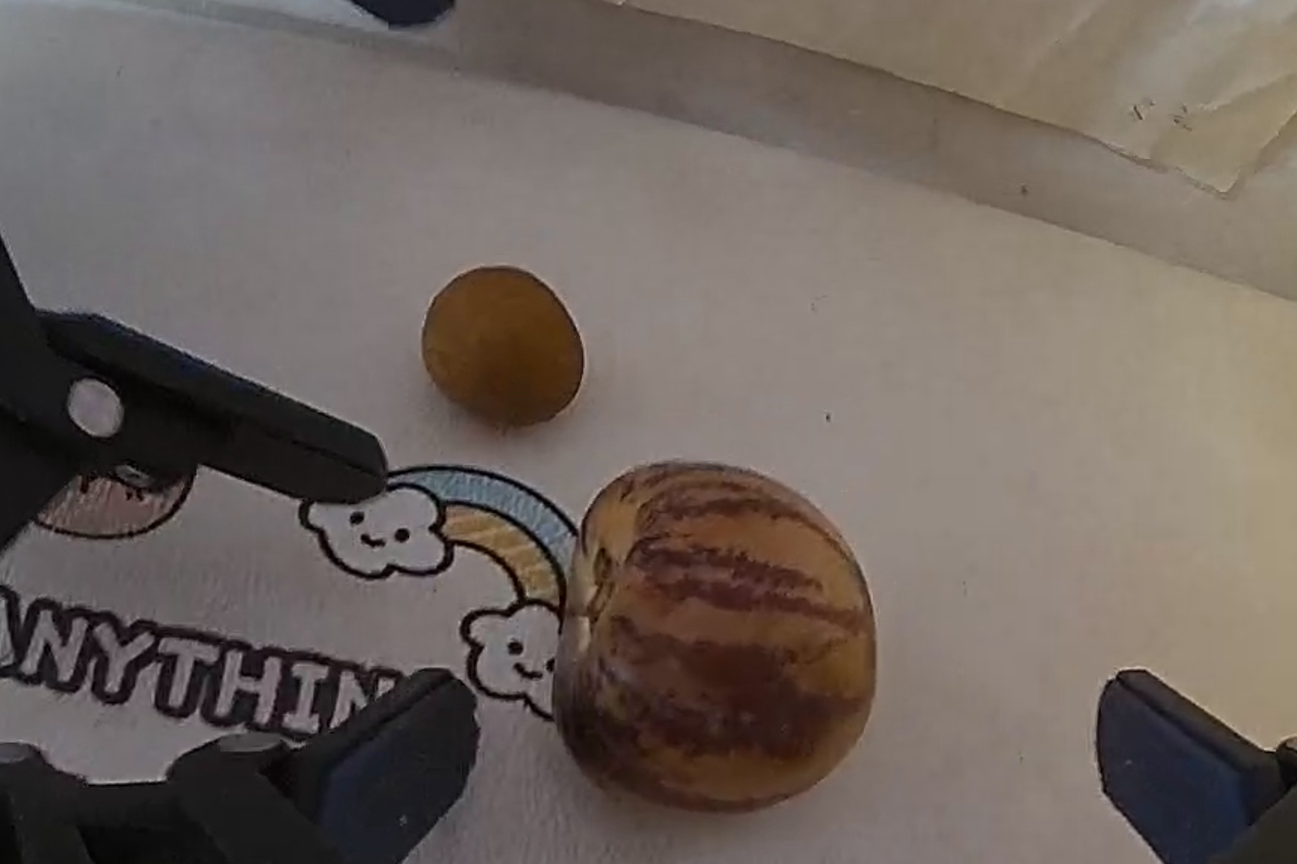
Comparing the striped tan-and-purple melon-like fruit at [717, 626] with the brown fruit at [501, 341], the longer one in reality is the striped tan-and-purple melon-like fruit.
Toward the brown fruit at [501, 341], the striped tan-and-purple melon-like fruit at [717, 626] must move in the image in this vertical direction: up.
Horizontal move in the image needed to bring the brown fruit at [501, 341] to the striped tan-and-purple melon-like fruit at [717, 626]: right.
